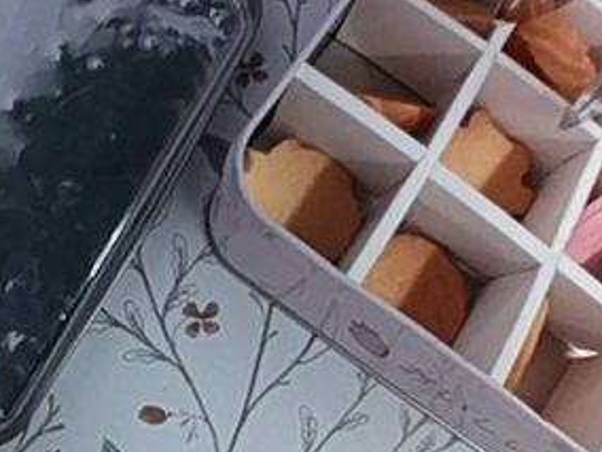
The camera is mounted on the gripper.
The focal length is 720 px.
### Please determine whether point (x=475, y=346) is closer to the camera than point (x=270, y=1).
Yes.

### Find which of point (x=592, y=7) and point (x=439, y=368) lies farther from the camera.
point (x=592, y=7)

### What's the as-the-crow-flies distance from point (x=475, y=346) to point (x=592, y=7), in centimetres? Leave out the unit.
12.1

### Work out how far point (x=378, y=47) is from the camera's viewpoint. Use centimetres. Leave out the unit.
23.6

